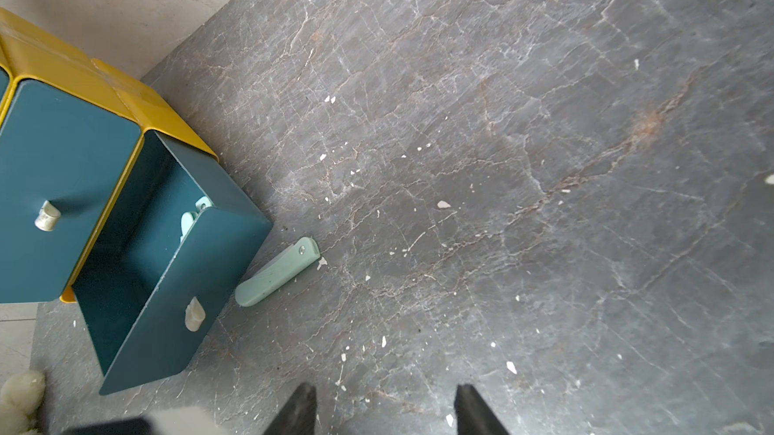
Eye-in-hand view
**If the centre marker had to be moved to sit on the bottom drawer @ (148, 268), should the marker go right or left?**
left

**If the bottom drawer @ (148, 268) were shoved to the left across the picture, would it head toward the edge or the middle?**
the edge

